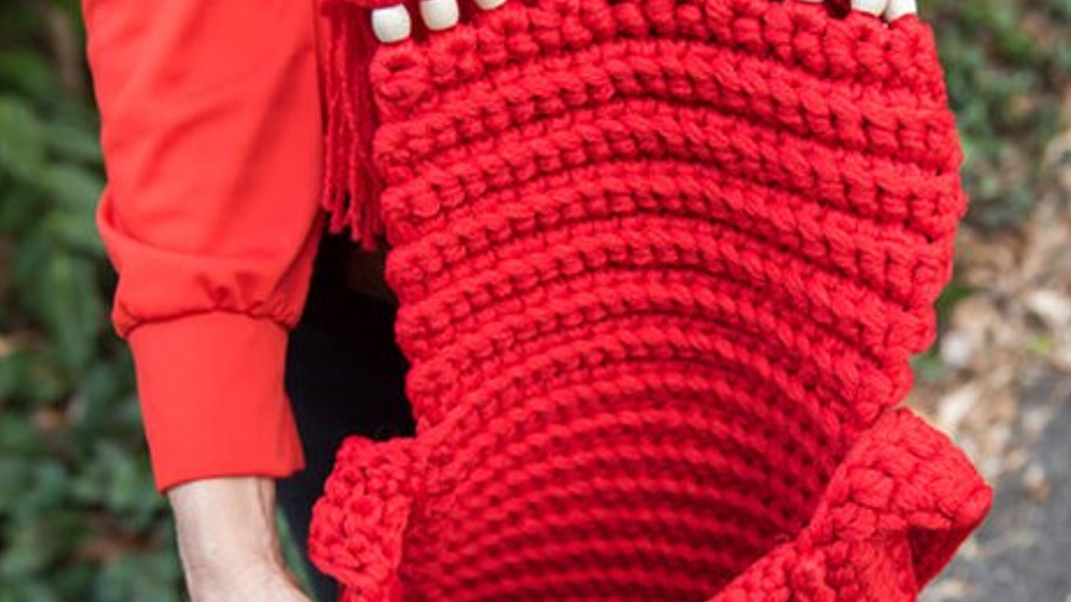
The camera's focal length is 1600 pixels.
Find the distance between the red fabric cuff at x=216, y=397 and the camera. No need to be exact.
Somewhere near 62 centimeters.
What distance separates the point at x=352, y=501 from the camera? No need to be exact.
Its depth is about 59 centimeters.
is the point at x=586, y=144 further away than 80 centimeters from cam
Yes or no?
No
Please verify whether the lens is less than 88 centimeters from the point at x=711, y=45. Yes or no?
Yes
How far from the camera would you say the point at x=734, y=10 is? No need to be exact.
55 centimeters.
